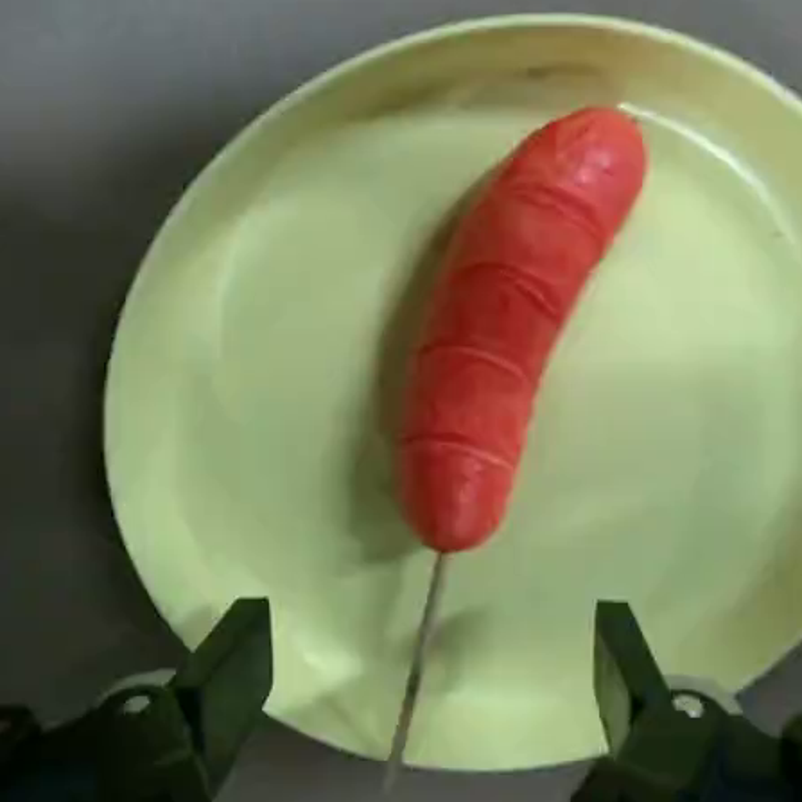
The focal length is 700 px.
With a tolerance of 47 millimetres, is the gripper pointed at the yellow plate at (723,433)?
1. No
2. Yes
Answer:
1. No
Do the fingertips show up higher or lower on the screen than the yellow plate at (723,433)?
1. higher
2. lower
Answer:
2. lower
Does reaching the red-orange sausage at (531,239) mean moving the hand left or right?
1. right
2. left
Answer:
1. right
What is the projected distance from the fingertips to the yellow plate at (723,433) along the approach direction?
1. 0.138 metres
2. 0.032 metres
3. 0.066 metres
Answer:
2. 0.032 metres
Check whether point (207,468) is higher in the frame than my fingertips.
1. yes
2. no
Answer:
1. yes
